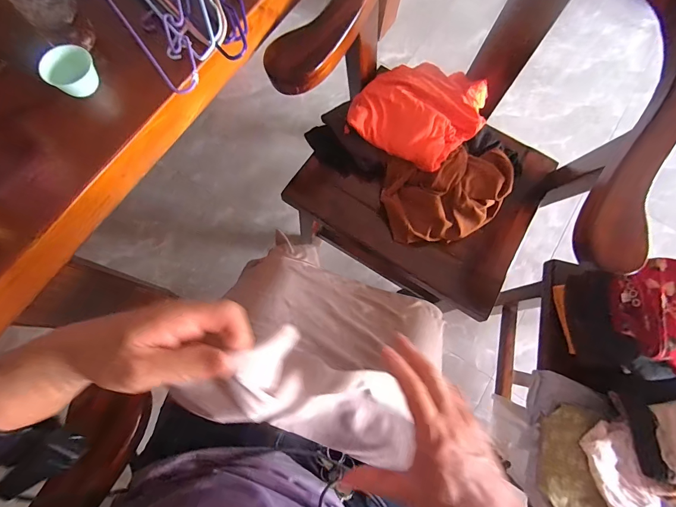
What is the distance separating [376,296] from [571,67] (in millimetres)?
1429

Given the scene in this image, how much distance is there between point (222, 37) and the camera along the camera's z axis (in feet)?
1.517

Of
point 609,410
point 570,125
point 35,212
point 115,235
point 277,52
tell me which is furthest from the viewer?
point 570,125

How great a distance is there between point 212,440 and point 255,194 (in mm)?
821

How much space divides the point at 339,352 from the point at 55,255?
401 millimetres

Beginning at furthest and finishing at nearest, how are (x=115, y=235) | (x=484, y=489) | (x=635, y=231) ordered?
(x=115, y=235) > (x=635, y=231) > (x=484, y=489)

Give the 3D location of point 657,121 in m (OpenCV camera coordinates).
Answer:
(0.439, -0.182, 0.486)

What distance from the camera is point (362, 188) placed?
30.10 inches

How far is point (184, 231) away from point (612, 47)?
188.4 cm

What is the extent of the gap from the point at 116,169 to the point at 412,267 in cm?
56.7

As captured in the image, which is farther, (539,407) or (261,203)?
(261,203)

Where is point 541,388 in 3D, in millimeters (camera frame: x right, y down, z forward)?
(373, 248, 639)

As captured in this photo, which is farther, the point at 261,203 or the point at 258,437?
the point at 261,203

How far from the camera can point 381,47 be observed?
4.481 feet

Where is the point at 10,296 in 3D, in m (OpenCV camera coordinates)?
(-0.377, 0.049, 0.392)

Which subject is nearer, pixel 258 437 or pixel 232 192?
pixel 258 437

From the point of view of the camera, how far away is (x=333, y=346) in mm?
547

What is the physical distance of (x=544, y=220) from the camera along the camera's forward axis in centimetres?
121.2

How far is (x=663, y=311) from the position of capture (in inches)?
20.06

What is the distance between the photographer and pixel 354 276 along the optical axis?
1.103m

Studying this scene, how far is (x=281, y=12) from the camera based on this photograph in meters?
0.556

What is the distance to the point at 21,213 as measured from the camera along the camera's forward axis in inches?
16.83

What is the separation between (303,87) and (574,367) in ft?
2.248
